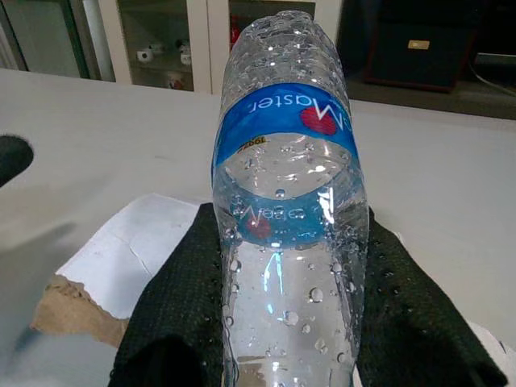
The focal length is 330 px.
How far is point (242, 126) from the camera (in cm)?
8.6
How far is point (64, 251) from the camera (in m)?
0.23
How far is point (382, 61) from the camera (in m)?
0.84
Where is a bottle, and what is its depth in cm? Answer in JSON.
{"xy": [288, 194], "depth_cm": 7.3}
